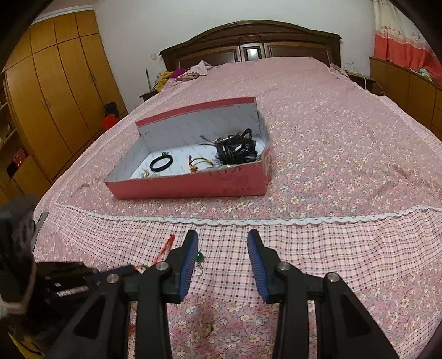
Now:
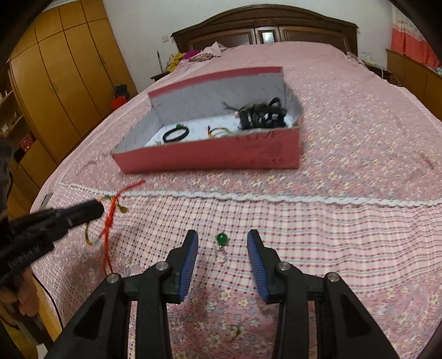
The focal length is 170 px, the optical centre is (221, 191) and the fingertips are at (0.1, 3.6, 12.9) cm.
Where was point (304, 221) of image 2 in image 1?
[265, 241]
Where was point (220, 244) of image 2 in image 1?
[197, 261]
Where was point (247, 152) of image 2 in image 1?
[219, 183]
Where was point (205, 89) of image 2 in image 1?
[186, 119]
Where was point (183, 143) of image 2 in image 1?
[166, 177]
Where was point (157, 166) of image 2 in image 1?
[145, 194]
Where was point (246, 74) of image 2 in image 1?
[222, 105]
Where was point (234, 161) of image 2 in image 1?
[209, 190]
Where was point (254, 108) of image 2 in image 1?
[228, 141]
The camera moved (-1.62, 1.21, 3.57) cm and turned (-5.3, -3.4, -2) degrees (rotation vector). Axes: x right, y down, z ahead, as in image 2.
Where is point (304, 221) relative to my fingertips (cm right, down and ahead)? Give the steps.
In image 1: (265, 241)
Lens distortion: too large to triangulate
Depth by eye ≈ 13.1 cm
Right of the camera ≈ 7.1 cm
Down from the camera ≈ 2.5 cm
From the fingertips = (right, down, depth) - fingertips = (7.1, 2.5, 13.1) - (0.1, 3.6, 12.9) = (7.0, -1.1, 0.2) cm
Would closing now pinch that exact spot? no
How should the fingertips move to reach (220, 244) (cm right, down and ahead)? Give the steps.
In image 1: (197, 261)
Lens distortion: too large to triangulate
Depth by eye ≈ 13.9 cm
Right of the camera ≈ -0.1 cm
Down from the camera ≈ 4.5 cm
From the fingertips = (right, down, depth) - fingertips = (-0.1, 4.5, 13.9) - (0.1, 3.6, 12.9) = (-0.2, 0.9, 1.0) cm
Would closing now pinch that exact spot? maybe
